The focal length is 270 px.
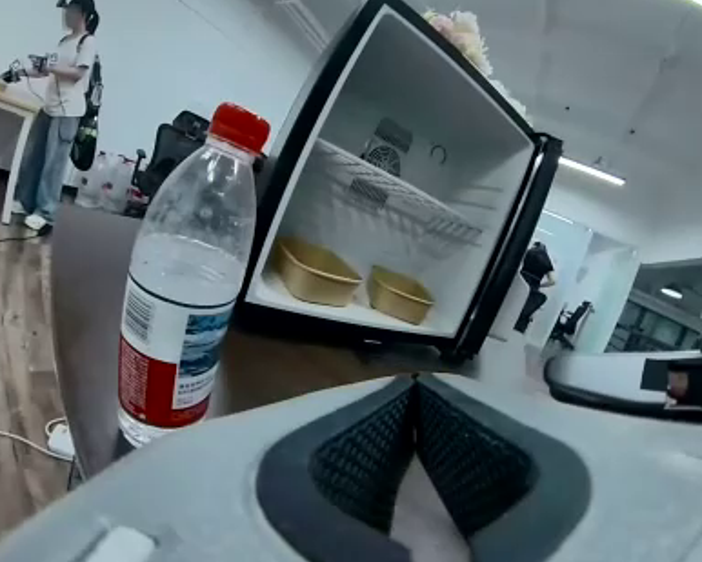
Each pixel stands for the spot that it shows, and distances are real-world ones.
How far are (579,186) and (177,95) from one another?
6.28 metres

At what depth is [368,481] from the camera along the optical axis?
0.282 ft

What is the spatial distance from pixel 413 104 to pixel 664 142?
467.6 cm

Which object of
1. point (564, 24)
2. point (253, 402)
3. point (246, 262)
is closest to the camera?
point (246, 262)

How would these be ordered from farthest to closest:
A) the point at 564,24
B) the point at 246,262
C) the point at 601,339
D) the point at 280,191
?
the point at 601,339
the point at 564,24
the point at 280,191
the point at 246,262

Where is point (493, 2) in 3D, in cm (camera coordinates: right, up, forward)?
(142.9, 312.2, 185.5)

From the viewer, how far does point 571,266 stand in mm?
3679

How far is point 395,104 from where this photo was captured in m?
0.47

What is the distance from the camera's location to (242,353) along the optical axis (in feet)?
1.08

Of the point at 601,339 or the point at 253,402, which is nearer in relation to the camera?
the point at 253,402

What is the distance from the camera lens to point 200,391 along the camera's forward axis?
0.557ft

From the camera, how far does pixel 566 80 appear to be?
7.525ft

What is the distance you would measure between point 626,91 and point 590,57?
27.72 inches

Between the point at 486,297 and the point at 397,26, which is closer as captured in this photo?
the point at 397,26

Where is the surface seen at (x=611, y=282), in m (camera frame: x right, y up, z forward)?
(4.460, -0.195, 3.460)

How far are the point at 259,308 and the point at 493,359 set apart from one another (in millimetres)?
537

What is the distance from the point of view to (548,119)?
315.1 cm

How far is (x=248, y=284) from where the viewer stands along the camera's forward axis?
0.34 meters

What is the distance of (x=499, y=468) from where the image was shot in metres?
0.06

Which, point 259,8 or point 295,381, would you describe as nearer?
point 295,381

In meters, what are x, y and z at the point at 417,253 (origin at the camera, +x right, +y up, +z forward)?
(0.159, 0.065, 0.651)

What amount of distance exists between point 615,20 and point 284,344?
3.74 meters

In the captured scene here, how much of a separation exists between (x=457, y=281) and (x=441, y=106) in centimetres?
34.6
